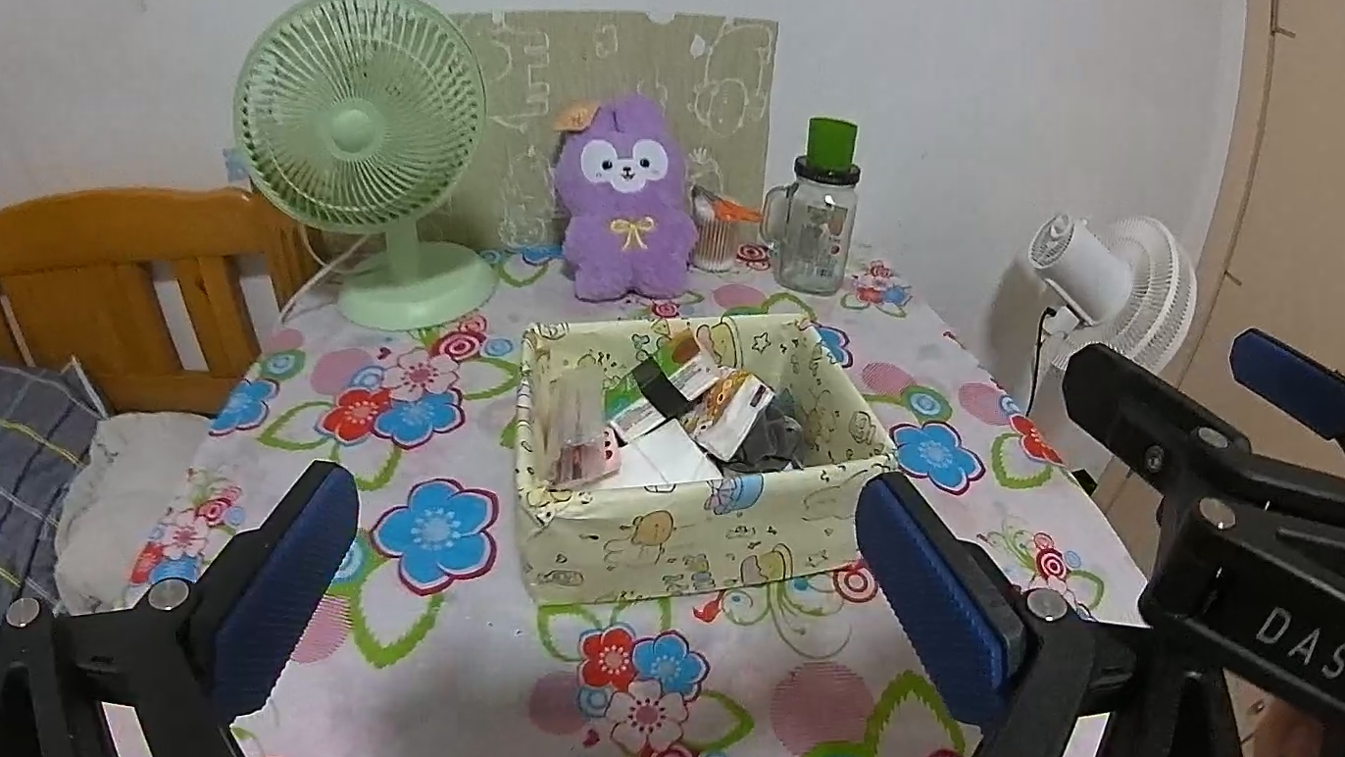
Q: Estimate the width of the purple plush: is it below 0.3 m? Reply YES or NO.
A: YES
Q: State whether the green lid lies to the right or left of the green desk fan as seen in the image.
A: right
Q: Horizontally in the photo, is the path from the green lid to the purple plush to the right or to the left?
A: left
